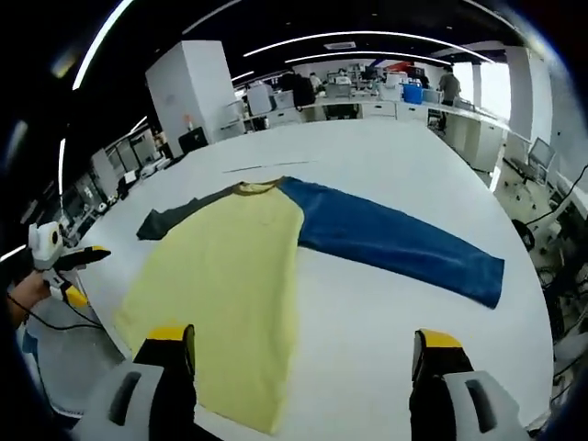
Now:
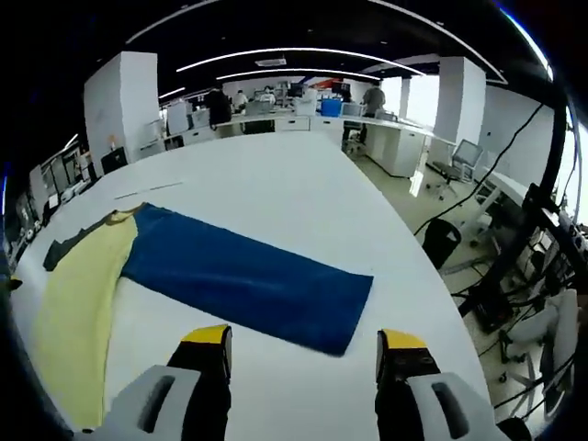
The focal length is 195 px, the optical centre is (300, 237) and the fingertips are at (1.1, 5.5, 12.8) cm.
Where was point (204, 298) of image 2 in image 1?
[396, 265]
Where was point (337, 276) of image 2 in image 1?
[485, 256]
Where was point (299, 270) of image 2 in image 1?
[460, 249]
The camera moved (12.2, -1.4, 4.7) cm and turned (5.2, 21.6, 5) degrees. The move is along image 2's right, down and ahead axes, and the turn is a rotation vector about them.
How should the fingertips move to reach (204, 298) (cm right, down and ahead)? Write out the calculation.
Same point in image 1: (396, 265)
Lens distortion: too large to triangulate
Depth by eye ≈ 16.7 cm
Right of the camera ≈ -9.4 cm
Down from the camera ≈ 5.9 cm
From the fingertips = (right, down, depth) − fingertips = (-9.4, 5.9, 16.7) − (1.1, 5.5, 12.8) = (-10.5, 0.4, 3.9) cm
If I closed now, would that point be between the fingertips? no
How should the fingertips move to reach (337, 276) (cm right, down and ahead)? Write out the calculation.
Same point in image 1: (485, 256)
Lens distortion: too large to triangulate
Depth by eye ≈ 19.0 cm
Right of the camera = (x − centre x) × depth ÷ focal length = (337 − 300) × 19.0 ÷ 195 = 3.6 cm
Down from the camera = (y − centre y) × depth ÷ focal length = (276 − 237) × 19.0 ÷ 195 = 3.8 cm
From the fingertips = (right, down, depth) − fingertips = (3.6, 3.8, 19.0) − (1.1, 5.5, 12.8) = (2.5, -1.7, 6.2) cm
If I closed now, would that point be between the fingertips? no
